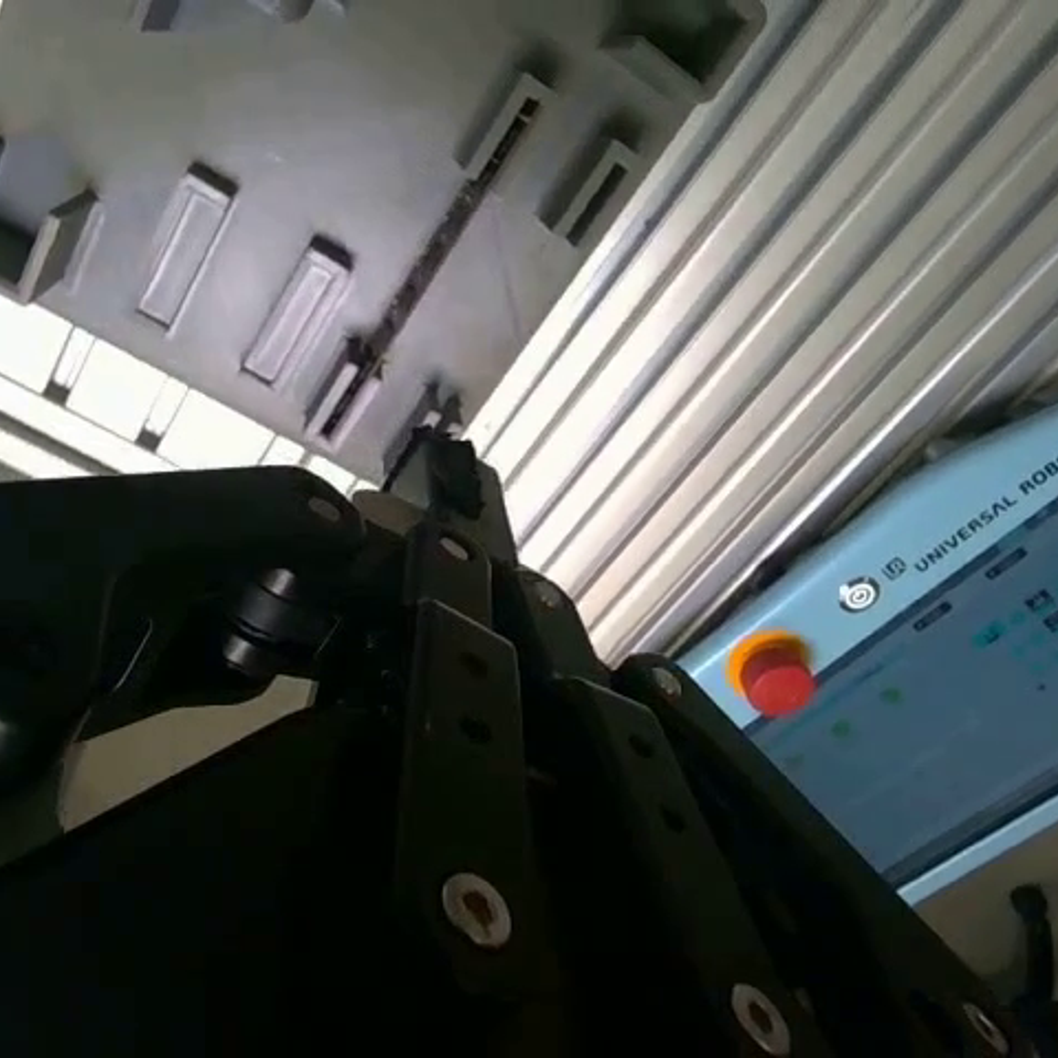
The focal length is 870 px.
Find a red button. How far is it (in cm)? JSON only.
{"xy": [776, 677], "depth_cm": 36.8}
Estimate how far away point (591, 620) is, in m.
0.410
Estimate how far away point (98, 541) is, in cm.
9.0
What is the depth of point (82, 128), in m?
0.290
